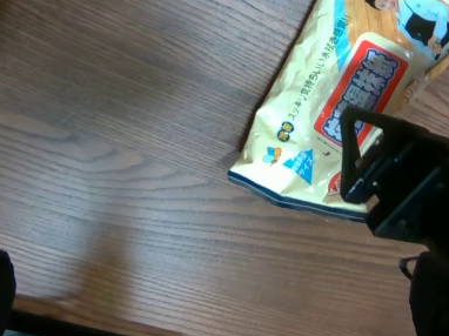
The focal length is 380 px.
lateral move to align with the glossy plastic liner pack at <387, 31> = right 15.0 centimeters
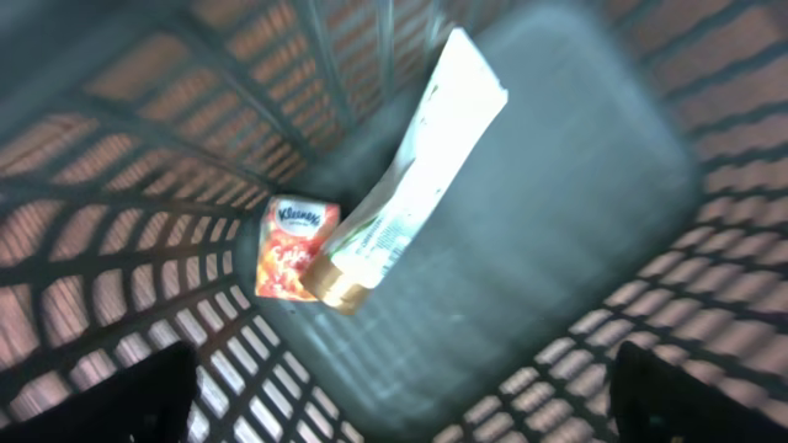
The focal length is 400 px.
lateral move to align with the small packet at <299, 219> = left 7.2 centimeters
